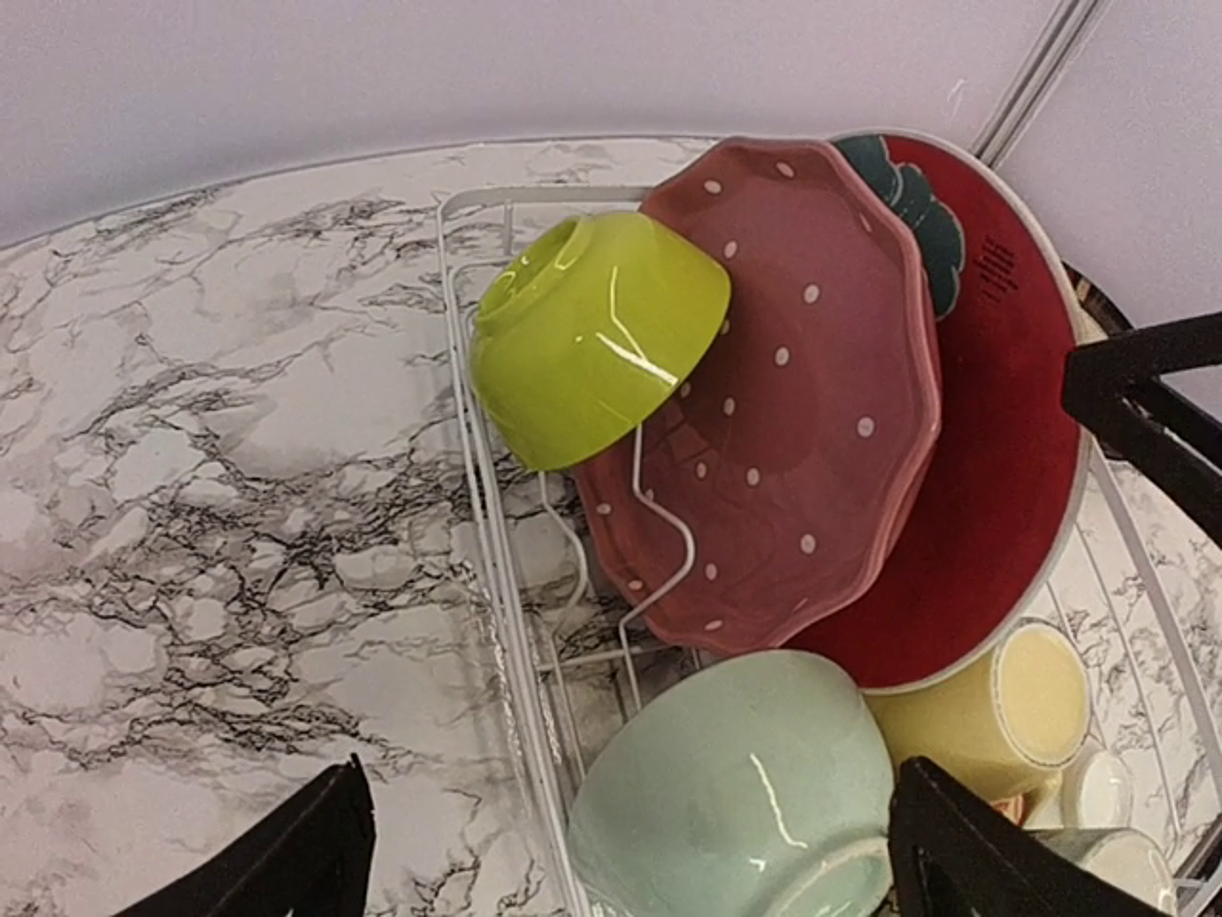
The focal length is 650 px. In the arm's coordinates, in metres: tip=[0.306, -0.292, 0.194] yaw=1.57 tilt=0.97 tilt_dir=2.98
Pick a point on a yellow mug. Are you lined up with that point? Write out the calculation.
Yellow mug: at (1003, 725)
Spot straight below the gripper: (538, 807)
Offset right in the image ≈ 0.140 m
Offset up in the image ≈ 0.014 m
Image right, in the arm's axes = (cos(yaw), sin(yaw)) = (cos(1.57), sin(1.57)) = (0.001, 1.000)
Image up, in the arm's axes = (-sin(yaw), cos(yaw)) = (-1.000, 0.001)
Move = offset right × image right + offset up × image up = 0.140 × (0.001, 1.000) + 0.014 × (-1.000, 0.001) = (-0.014, 0.140) m
New position = tip + move = (0.306, -0.292) + (-0.014, 0.140) = (0.292, -0.152) m
Distance to move = √((-0.014)² + 0.140²) = 0.141 m
Lined up (within 0.02 m)? 0.141 ≥ 0.02, so no
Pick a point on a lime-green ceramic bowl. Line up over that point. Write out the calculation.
Lime-green ceramic bowl: at (600, 319)
Spot straight below the gripper: (538, 807)
Offset right in the image ≈ 0.003 m
Offset up in the image ≈ 0.144 m
Image right, in the arm's axes = (cos(yaw), sin(yaw)) = (cos(1.57), sin(1.57)) = (0.001, 1.000)
Image up, in the arm's axes = (-sin(yaw), cos(yaw)) = (-1.000, 0.001)
Move = offset right × image right + offset up × image up = 0.003 × (0.001, 1.000) + 0.144 × (-1.000, 0.001) = (-0.144, 0.003) m
New position = tip + move = (0.306, -0.292) + (-0.144, 0.003) = (0.162, -0.289) m
Distance to move = √((-0.144)² + 0.003²) = 0.144 m
Lined up already (within 0.02 m)? 0.144 ≥ 0.02, so no
